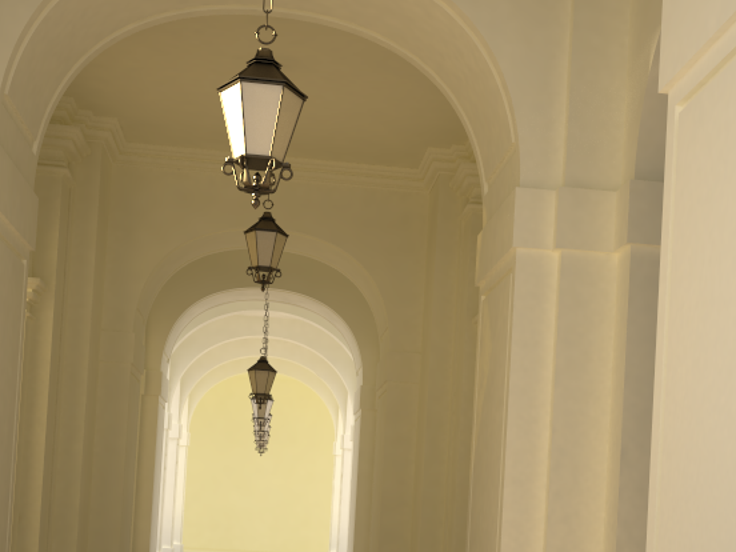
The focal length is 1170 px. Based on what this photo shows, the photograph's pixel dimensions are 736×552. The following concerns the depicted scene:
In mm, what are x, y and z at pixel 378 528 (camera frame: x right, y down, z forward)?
(138, 3594, 16439)

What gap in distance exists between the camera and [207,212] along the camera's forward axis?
1689cm

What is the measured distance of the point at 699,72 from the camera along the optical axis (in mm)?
4956

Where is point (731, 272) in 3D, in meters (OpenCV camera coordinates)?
(1.34, -0.01, 4.35)

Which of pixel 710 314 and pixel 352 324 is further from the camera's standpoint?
pixel 352 324

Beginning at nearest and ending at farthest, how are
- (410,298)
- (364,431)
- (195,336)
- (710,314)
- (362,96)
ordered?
(710,314) → (362,96) → (410,298) → (364,431) → (195,336)

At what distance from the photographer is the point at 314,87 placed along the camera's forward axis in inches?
561

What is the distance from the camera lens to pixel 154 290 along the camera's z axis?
17562 mm

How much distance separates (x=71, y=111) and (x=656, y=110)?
9239 millimetres

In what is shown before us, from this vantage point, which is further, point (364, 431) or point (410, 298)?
point (364, 431)

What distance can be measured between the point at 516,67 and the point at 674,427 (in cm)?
438

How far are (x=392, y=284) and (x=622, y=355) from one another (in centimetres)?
910

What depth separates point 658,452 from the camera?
492 centimetres

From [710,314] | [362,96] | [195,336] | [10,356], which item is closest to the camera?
[710,314]

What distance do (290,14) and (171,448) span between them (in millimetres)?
24808

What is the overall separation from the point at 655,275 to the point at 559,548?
1.98 meters

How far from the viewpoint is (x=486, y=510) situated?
8587 mm

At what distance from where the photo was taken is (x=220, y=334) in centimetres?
3018

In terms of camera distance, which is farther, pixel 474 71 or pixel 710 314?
pixel 474 71

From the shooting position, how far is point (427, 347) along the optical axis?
16106mm

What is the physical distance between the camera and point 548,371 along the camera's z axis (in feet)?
26.9

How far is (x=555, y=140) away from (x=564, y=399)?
1.85m

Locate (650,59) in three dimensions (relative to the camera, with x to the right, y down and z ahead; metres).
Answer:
(1.87, -1.41, 8.06)
